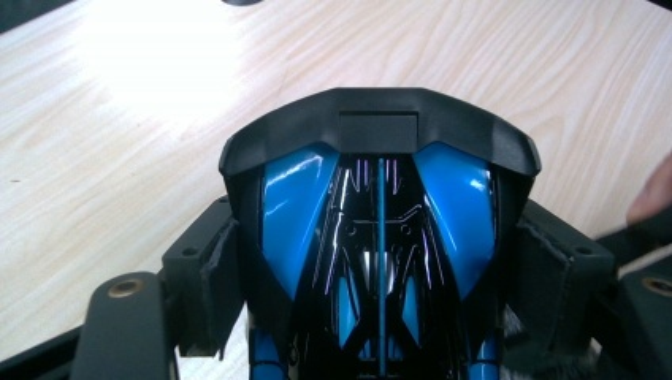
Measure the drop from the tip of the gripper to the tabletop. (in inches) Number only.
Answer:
3.4
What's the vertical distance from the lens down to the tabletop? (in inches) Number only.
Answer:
7.5
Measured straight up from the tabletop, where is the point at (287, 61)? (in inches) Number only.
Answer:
0.0
